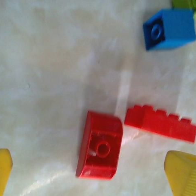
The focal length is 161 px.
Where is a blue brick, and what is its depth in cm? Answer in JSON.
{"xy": [169, 29], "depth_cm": 15.4}
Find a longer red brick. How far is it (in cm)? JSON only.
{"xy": [161, 124], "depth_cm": 14.8}
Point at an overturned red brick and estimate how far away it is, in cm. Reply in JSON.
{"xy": [99, 146], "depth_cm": 14.6}
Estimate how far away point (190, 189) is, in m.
0.07
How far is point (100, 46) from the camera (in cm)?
16.7
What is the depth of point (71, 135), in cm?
15.6
